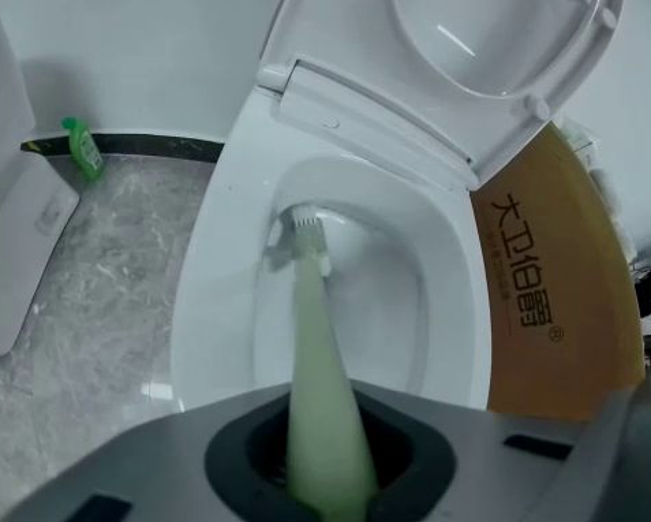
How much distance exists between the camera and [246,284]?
0.427 ft

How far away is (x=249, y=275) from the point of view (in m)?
0.133

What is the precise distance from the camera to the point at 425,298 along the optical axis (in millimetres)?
302

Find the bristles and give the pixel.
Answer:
(298, 228)

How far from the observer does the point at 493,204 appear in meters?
0.462

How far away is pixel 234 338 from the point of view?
4.51 inches

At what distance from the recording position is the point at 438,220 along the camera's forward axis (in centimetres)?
27.2

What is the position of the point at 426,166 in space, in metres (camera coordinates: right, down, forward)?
(0.137, -0.132, 0.256)

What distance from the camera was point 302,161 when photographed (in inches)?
7.68

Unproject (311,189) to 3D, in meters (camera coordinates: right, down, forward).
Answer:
(-0.017, -0.091, 0.255)

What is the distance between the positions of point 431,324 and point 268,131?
313 mm

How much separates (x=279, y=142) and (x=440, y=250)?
252mm

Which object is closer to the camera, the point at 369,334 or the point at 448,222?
the point at 448,222

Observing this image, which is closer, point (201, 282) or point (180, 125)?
point (201, 282)

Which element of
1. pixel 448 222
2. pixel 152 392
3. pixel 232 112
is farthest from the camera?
pixel 232 112

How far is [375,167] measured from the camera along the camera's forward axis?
0.794ft

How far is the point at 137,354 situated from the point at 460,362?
65.6 cm

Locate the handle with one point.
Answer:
(321, 383)

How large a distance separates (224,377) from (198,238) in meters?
0.093
